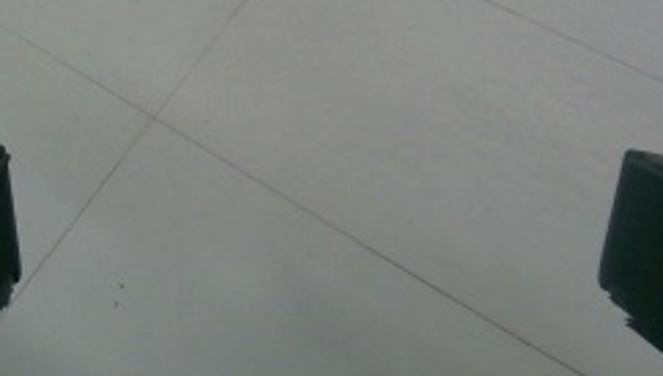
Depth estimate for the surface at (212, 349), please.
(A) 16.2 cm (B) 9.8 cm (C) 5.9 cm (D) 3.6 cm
A
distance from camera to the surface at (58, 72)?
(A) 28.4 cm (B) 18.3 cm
B
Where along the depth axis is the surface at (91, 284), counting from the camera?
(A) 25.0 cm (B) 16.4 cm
B
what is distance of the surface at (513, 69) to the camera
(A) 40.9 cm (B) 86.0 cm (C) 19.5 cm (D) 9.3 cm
C
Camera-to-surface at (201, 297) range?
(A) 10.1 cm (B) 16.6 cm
B
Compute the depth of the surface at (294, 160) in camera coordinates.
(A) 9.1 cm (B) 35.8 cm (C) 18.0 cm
C
